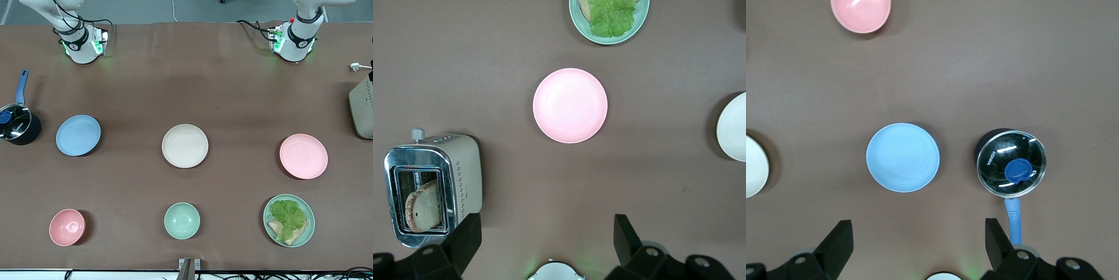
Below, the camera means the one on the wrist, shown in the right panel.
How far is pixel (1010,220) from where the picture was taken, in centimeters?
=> Close to 59.1cm.
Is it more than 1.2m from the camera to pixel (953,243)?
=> no
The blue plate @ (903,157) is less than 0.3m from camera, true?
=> no
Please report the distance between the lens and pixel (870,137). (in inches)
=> About 25.0in.
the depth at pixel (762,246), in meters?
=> I'd say 0.702m.
